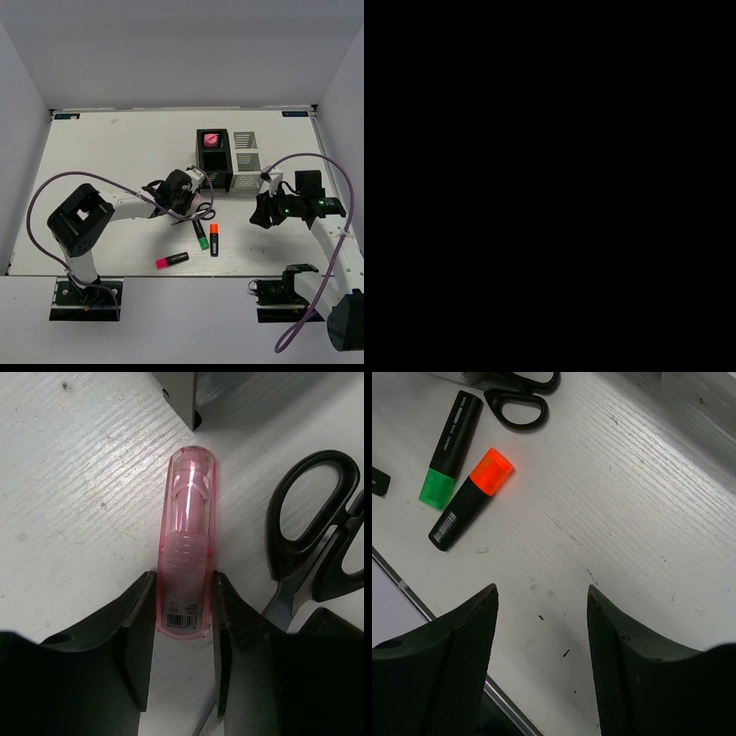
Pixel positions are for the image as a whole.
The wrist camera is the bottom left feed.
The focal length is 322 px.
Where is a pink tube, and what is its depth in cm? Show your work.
Location: (185, 541)
Edge pixels: (181, 638), (194, 446)
Size in the image = sqrt((194 - 181)**2 + (638 - 446)**2) = 192 px
Actual size ~ 8.6 cm
Depth = focal length * actual size / size in the image = 322 * 8.6 / 192 = 14.4 cm
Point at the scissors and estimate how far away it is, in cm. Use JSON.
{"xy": [308, 573], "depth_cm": 14.9}
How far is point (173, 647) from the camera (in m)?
0.158
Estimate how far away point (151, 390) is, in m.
0.139
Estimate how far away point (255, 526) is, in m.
0.150
